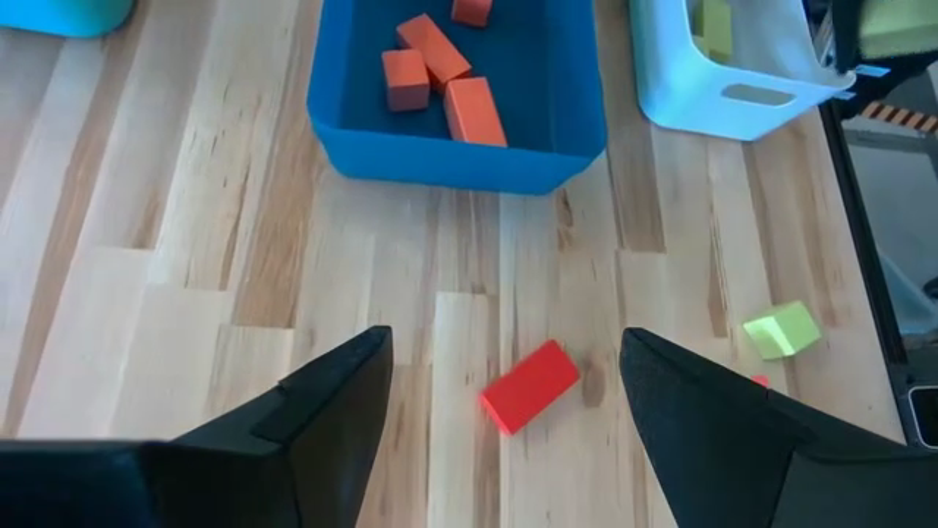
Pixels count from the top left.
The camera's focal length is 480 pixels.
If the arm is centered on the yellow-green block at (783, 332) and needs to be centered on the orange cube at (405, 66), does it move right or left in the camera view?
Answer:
Left
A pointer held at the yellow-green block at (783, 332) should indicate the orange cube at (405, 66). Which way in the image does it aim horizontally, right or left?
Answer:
Left
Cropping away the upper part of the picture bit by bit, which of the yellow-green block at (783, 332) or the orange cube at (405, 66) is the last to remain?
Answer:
The yellow-green block
